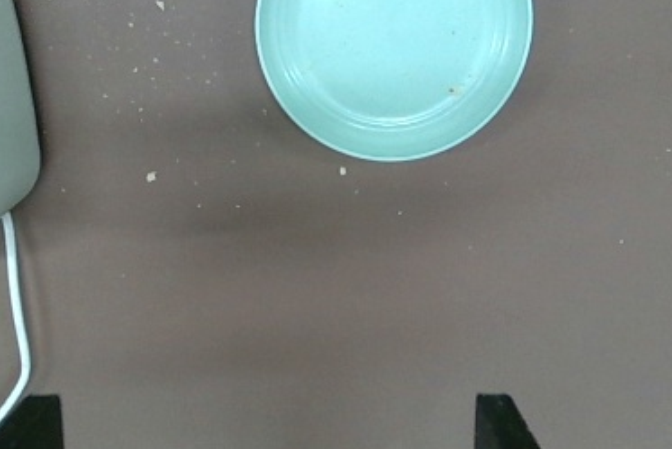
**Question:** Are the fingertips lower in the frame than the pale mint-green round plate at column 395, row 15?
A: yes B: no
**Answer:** A

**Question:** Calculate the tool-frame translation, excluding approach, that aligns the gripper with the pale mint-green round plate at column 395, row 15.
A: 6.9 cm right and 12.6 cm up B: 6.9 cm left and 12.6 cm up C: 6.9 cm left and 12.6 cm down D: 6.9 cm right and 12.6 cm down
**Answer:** A

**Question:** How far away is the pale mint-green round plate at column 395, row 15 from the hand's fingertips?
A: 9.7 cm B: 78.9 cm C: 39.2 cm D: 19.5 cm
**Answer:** C

